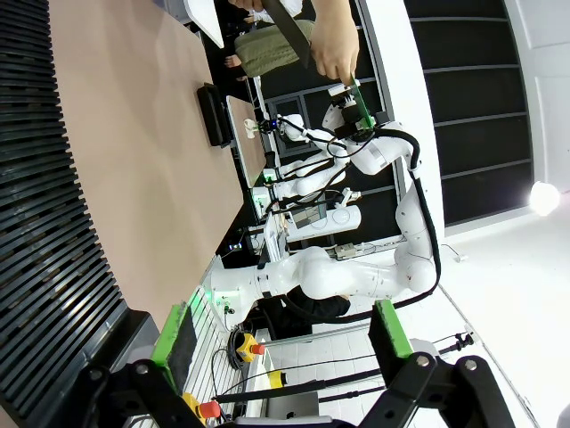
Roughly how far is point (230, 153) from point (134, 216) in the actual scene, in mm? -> About 696 millimetres.
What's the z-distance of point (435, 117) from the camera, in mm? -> About 4482 millimetres.
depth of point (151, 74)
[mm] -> About 525 millimetres.
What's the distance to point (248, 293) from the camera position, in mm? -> About 1001 millimetres.
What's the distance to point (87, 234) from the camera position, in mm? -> About 265 millimetres.
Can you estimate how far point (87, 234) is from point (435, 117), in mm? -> About 5169 millimetres.
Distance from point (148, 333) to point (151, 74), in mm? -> About 464 millimetres.
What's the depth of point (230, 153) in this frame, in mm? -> About 1063 millimetres.
